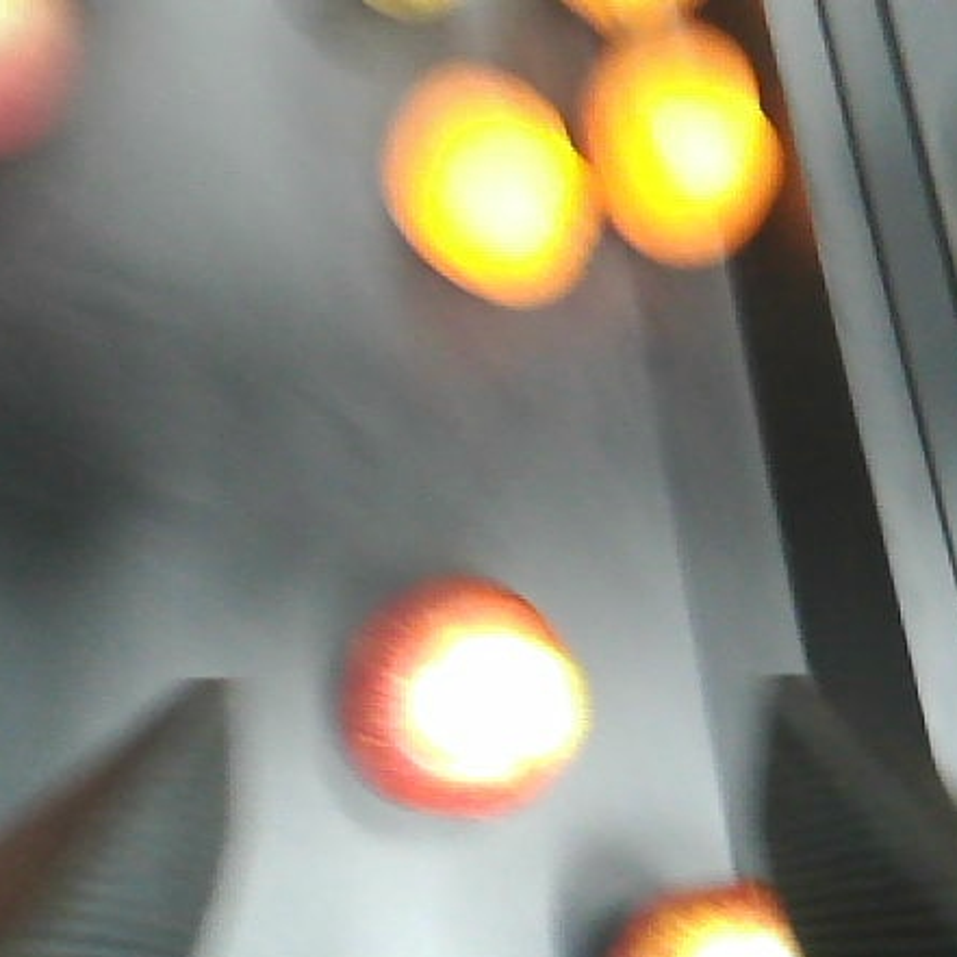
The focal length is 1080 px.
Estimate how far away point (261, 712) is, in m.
0.388
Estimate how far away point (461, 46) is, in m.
0.491
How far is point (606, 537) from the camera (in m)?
0.438
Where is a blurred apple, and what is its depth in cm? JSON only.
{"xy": [463, 695], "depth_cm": 32.8}
